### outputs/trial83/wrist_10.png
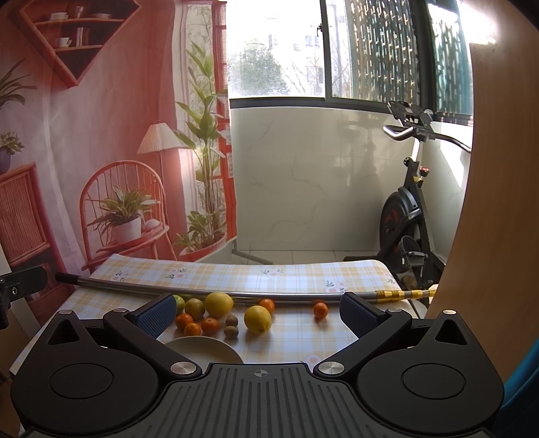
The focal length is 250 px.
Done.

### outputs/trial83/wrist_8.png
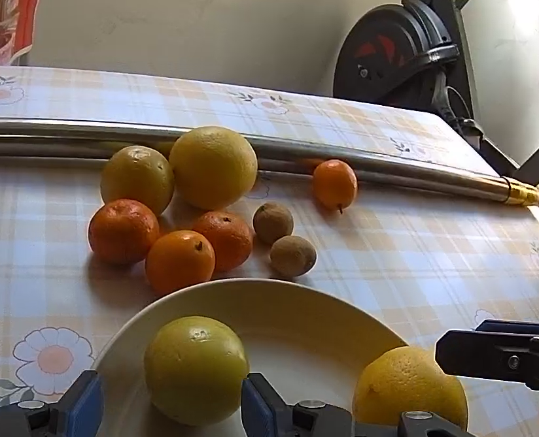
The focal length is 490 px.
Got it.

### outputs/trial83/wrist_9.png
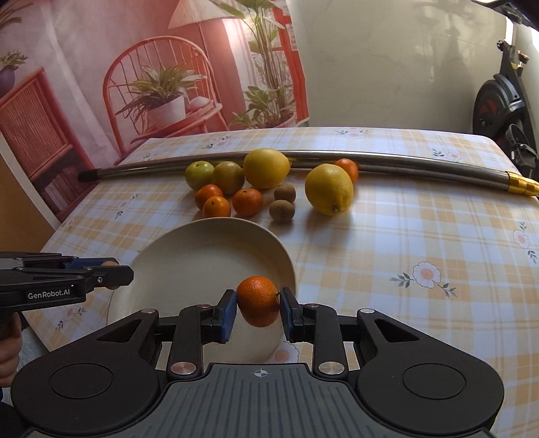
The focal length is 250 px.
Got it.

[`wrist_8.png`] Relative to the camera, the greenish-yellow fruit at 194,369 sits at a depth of 17.0 centimetres.
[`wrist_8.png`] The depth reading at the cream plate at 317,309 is 26.8 centimetres.
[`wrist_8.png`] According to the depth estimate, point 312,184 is 39.3 centimetres from the camera.
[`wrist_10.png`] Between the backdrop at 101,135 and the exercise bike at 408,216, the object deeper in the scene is the exercise bike.
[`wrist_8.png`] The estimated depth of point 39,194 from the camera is 29.2 centimetres.
